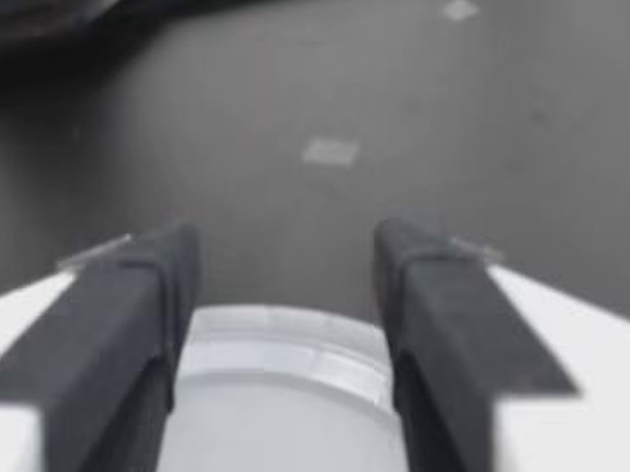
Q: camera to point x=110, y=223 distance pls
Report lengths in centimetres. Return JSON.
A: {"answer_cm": 55.4}
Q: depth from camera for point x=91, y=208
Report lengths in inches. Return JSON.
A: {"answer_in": 22.3}
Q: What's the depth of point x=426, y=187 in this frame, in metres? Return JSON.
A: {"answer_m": 0.556}
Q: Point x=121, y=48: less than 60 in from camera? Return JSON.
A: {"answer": true}
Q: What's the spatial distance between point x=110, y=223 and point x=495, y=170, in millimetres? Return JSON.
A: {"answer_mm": 198}
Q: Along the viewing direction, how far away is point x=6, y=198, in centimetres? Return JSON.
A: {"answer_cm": 57.9}
